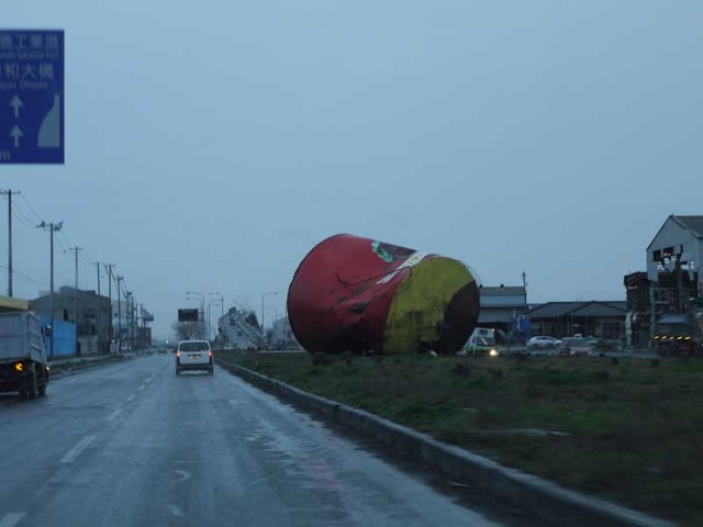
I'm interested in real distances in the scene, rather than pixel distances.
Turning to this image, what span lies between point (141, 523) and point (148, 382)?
1195 inches

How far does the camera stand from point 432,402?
16656 millimetres

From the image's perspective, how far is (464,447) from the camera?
11.3 meters

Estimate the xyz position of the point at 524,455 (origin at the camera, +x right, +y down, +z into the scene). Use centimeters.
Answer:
(198, 220, 1013)

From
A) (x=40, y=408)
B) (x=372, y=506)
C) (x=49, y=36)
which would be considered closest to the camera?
(x=372, y=506)

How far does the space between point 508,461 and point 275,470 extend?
3.22 m

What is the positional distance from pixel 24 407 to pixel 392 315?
21.1 metres

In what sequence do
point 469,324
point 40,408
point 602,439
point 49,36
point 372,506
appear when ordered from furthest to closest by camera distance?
point 469,324, point 40,408, point 49,36, point 602,439, point 372,506

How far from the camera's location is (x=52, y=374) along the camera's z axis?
159 ft

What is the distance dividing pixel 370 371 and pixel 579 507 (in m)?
21.7

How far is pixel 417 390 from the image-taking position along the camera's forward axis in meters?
19.0

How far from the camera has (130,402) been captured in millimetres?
25000

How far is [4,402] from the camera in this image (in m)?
26.5

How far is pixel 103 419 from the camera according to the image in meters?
19.3

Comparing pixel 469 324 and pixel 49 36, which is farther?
pixel 469 324

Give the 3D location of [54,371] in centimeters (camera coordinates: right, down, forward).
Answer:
(-1736, 632, 5162)

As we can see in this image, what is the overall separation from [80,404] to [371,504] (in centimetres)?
1729

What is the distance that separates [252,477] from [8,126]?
1037cm

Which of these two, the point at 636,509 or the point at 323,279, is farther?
the point at 323,279

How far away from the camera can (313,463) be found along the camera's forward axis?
12172 mm

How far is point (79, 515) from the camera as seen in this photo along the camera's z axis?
28.3ft

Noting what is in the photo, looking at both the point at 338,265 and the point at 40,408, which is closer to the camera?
the point at 40,408

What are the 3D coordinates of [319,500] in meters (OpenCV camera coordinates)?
(-0.35, 2.52, 9.41)
